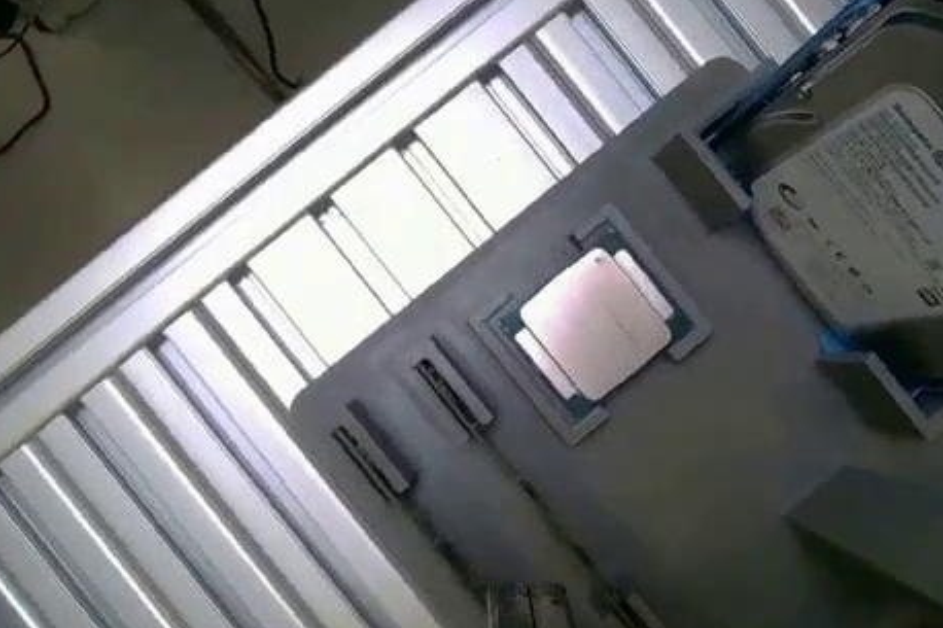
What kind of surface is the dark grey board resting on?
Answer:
A ridged, silvery metal surface
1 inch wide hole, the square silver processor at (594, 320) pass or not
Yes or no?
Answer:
No
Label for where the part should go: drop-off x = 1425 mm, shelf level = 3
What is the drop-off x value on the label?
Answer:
1425 mm
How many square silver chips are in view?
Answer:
Just one
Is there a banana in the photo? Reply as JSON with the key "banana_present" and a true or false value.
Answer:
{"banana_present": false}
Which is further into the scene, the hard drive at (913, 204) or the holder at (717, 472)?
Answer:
holder
